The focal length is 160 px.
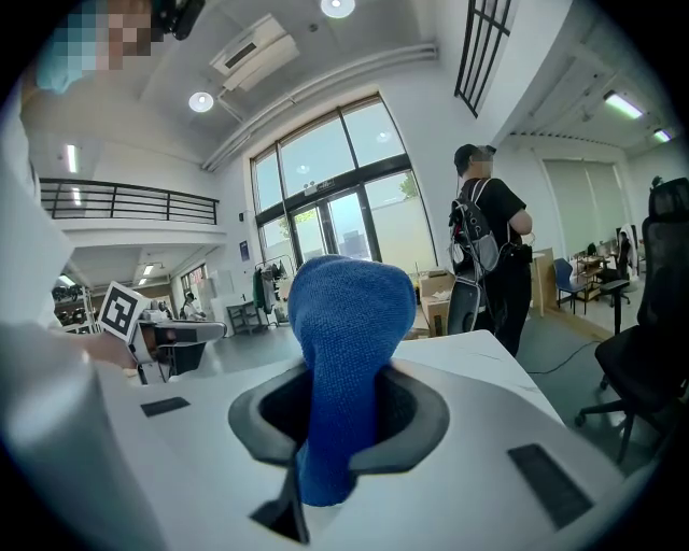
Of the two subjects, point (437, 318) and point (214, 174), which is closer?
point (437, 318)

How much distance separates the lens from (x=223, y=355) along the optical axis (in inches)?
92.75

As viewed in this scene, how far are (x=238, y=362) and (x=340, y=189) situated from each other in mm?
3378

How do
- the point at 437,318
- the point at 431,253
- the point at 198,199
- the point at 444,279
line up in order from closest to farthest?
the point at 437,318
the point at 444,279
the point at 431,253
the point at 198,199

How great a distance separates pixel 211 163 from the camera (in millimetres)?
3304

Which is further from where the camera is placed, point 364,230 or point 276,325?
point 276,325

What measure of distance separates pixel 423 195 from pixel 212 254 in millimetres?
5296

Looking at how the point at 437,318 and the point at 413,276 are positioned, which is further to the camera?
the point at 413,276

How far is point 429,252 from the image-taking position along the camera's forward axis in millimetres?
2421

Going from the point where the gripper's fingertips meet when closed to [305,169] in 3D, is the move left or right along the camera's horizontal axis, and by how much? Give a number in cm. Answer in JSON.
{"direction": "left", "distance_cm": 74.8}

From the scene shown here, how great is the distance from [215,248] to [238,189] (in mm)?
1735

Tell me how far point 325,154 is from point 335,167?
0.41m

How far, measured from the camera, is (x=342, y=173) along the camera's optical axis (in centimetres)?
274.3

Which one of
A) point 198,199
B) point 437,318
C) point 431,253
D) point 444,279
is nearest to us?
point 437,318

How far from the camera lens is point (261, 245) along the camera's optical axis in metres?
3.54

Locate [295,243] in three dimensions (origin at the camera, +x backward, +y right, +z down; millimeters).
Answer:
(-3216, -931, -587)

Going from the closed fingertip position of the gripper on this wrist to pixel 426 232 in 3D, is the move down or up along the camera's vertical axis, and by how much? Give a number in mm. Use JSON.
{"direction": "up", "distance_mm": 691}

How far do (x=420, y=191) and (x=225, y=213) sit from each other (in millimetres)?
4472

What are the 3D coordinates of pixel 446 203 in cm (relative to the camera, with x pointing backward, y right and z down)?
(-200.5, 150.8, -98.9)

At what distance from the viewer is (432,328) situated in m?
1.59

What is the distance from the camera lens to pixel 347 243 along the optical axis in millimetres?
2910

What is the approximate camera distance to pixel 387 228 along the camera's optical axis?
8.669 feet

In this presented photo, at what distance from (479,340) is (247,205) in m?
4.33

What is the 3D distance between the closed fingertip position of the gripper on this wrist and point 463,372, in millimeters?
417

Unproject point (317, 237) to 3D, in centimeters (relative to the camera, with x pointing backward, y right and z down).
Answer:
(-307.9, -46.9, -68.2)

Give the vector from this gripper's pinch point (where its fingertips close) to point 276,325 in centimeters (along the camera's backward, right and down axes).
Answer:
(-338.7, -148.7, 116.3)

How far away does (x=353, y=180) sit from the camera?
2692mm
